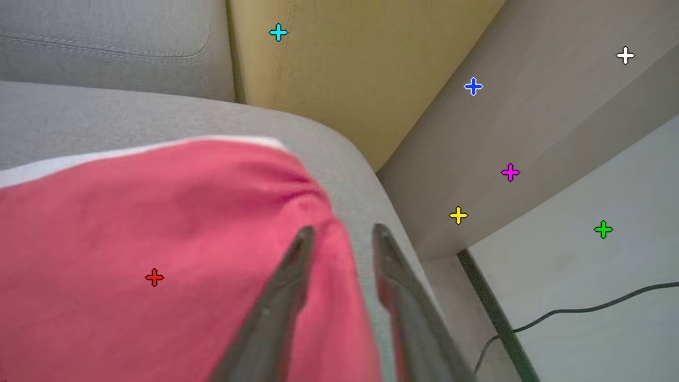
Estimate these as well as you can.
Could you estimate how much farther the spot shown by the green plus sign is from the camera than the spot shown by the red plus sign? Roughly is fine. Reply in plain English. The gap is 13 inches.
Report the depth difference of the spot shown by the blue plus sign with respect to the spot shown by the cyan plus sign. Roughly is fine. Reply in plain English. 4 inches.
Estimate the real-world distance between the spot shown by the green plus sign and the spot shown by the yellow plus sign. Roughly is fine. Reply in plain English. Roughly 12 inches in a straight line.
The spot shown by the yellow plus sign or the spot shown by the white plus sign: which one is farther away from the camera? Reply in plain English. The spot shown by the yellow plus sign is further.
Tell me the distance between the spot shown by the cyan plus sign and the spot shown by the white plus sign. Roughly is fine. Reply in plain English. Estimated: 15 inches.
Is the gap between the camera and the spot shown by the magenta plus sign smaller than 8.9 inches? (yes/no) no
